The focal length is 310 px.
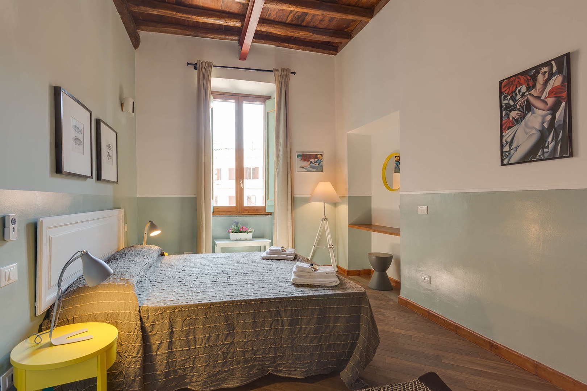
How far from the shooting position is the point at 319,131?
5.00m

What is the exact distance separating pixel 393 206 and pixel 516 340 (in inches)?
88.6

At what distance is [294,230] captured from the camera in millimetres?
4824

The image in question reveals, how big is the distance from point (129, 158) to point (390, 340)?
3.53m

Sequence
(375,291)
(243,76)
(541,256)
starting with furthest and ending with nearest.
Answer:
(243,76)
(375,291)
(541,256)

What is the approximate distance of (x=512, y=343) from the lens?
2.29 metres

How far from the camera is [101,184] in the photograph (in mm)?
2752

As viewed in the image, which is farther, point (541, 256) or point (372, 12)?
point (372, 12)

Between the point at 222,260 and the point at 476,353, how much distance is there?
232cm

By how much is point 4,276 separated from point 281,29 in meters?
4.11

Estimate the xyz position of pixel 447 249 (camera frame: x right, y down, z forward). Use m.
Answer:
(1.41, 0.50, 2.89)

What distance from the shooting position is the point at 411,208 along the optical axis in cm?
339

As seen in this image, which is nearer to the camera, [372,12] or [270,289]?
[270,289]

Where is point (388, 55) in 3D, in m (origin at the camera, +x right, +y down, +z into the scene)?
(1.13, -1.67, 3.76)

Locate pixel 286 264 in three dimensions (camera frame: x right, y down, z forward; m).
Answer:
(-0.07, 0.65, 2.97)

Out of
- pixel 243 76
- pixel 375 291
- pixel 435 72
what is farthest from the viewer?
pixel 243 76

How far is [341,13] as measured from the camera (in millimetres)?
3924

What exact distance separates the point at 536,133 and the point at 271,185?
3.47 metres

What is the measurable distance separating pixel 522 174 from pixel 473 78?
917mm

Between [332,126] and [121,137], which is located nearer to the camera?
[121,137]

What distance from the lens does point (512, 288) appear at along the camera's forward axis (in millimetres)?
2291

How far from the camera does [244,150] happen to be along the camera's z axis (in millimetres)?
5078

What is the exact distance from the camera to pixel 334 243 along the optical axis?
5.06m
